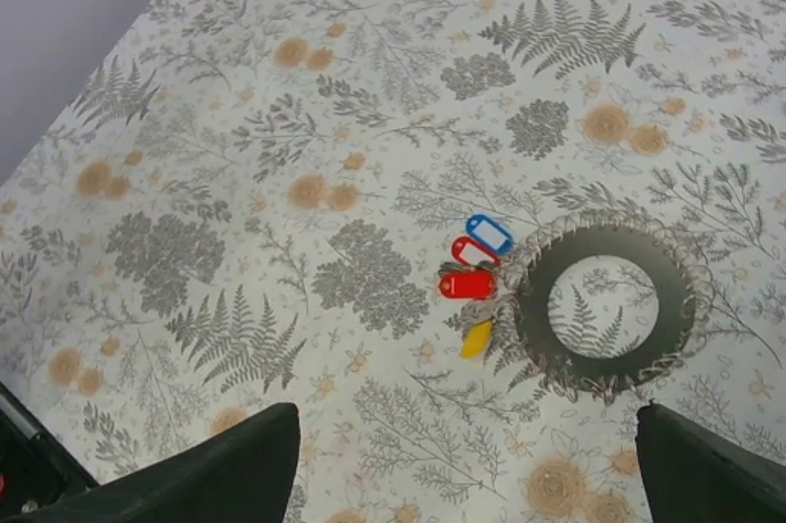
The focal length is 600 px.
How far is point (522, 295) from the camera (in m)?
0.49
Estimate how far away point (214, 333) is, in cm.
56.3
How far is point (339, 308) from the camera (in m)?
0.54
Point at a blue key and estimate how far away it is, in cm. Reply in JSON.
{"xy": [483, 229], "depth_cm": 51.9}
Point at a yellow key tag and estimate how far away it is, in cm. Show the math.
Location: (479, 336)
Opposite edges: (470, 358), (484, 322)
Apparent span = sqrt((484 - 470)**2 + (358 - 322)**2) = 39 px
Real span ~ 3.1 cm
Distance = focal length * real span / apparent span = 600 * 3.1 / 39 = 47.7 cm
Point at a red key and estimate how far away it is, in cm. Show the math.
Location: (461, 284)
Opposite edges: (440, 283), (493, 283)
Apparent span = 493 - 440 = 53 px
Real span ~ 4.6 cm
Distance = focal length * real span / apparent span = 600 * 4.6 / 53 = 52.1 cm
